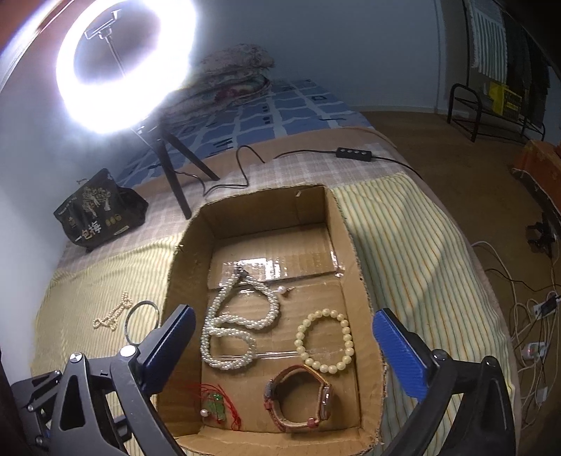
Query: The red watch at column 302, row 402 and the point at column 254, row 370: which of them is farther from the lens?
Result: point at column 254, row 370
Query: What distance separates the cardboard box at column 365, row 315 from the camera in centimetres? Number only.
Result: 15.4
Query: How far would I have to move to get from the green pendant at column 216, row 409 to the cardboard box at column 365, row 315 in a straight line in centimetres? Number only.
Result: 16.8
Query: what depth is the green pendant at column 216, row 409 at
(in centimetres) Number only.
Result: 15.9
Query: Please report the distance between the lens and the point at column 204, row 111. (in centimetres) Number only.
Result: 89.6
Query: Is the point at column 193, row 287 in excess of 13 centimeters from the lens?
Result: yes
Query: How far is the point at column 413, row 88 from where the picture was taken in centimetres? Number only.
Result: 117.7
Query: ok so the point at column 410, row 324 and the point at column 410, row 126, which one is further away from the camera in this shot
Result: point at column 410, row 126
